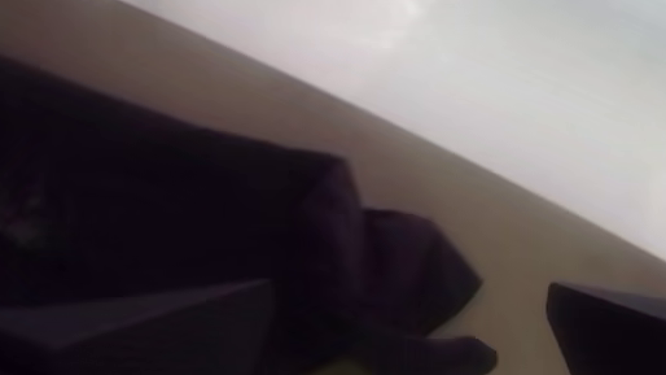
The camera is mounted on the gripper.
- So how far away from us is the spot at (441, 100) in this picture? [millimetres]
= 482
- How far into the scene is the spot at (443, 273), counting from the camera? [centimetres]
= 28.5
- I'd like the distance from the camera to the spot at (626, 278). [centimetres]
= 30.0
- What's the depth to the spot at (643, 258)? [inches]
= 12.3
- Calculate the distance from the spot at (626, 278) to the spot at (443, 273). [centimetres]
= 16.4
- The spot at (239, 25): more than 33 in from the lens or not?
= No.
